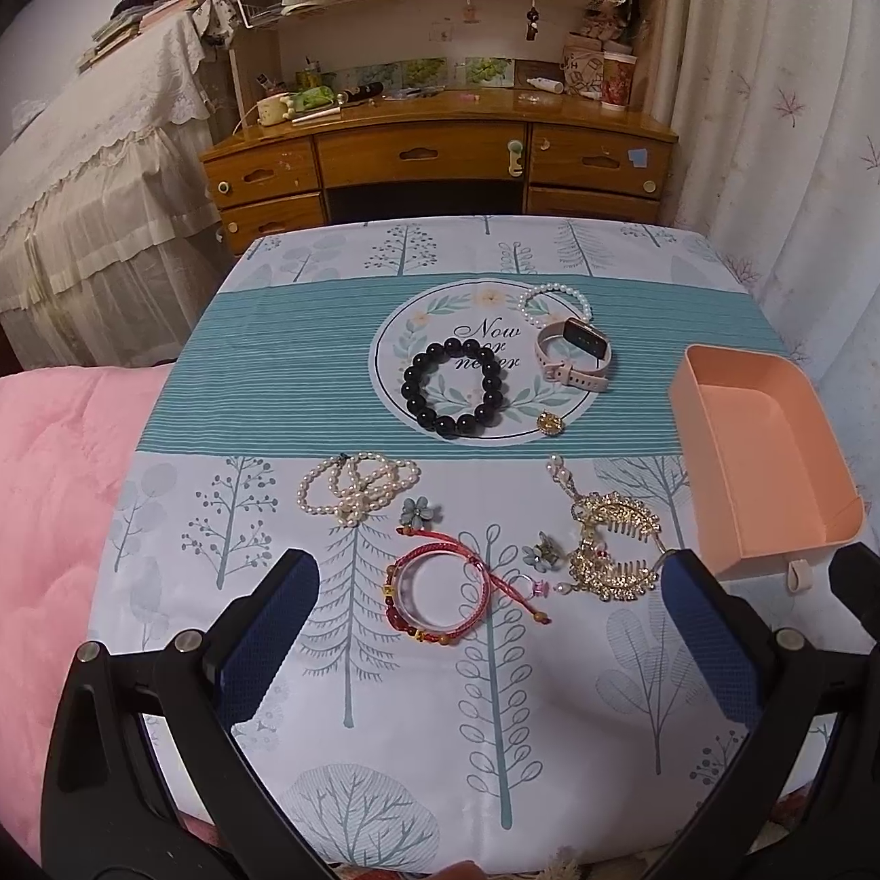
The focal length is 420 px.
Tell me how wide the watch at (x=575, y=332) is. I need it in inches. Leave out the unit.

2.7

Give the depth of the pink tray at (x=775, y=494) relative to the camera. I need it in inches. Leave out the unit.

10.7

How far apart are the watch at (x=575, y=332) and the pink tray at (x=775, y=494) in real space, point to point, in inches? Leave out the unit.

8.6

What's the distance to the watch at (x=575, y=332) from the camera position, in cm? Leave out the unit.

35.1

